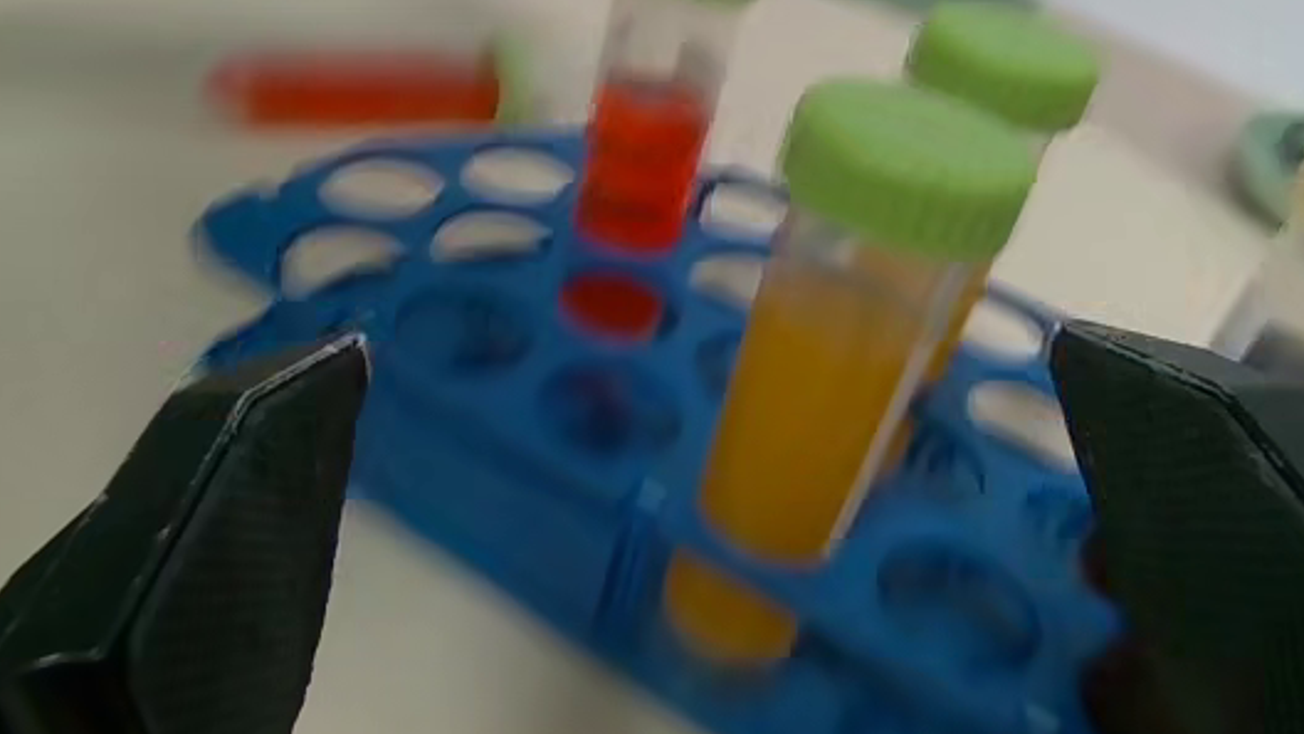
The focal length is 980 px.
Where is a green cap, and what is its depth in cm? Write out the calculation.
Pixel: (919, 176)
Opposite edges: (793, 122), (1018, 212)
Size in pixels = √((1018 − 793)² + (212 − 122)²) = 242 px
Real size ≈ 3.2 cm
Depth = focal length × real size / size in pixels = 980 × 3.2 / 242 = 13.0 cm
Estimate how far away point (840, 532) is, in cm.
16.7
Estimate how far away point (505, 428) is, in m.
0.182
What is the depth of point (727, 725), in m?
0.183
